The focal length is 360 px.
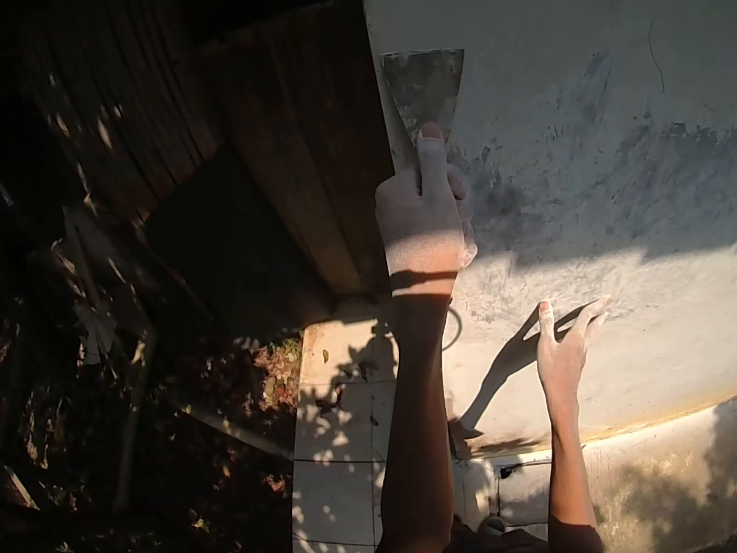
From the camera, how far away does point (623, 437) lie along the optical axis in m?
1.20

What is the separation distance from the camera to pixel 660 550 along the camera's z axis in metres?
0.83

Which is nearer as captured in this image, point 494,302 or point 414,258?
point 414,258

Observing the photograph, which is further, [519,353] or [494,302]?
[519,353]

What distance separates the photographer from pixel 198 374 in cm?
219.4

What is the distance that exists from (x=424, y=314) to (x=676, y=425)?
5.984ft

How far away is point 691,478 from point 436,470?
1748 mm

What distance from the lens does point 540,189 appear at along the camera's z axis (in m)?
0.30

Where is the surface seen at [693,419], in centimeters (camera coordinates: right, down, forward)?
(156.0, 70.9, 110.9)

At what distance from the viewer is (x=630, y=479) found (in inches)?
42.85

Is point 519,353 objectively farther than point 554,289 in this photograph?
Yes

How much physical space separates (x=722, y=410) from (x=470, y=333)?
1836mm

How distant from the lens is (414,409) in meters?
0.25

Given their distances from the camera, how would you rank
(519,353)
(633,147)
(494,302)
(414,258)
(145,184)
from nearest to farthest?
(414,258)
(633,147)
(494,302)
(519,353)
(145,184)

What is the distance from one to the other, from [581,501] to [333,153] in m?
1.31

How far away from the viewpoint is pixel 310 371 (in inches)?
74.93

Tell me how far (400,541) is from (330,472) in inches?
56.21

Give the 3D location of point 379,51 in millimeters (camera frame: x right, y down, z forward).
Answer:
(0, -157, 216)

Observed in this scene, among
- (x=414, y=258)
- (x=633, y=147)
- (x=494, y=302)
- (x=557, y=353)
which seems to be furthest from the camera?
(x=494, y=302)

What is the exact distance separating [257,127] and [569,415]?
4.387 ft

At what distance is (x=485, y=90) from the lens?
0.755ft

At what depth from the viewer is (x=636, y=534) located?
3.013 ft

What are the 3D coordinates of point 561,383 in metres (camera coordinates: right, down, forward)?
(0.230, 0.130, 0.374)
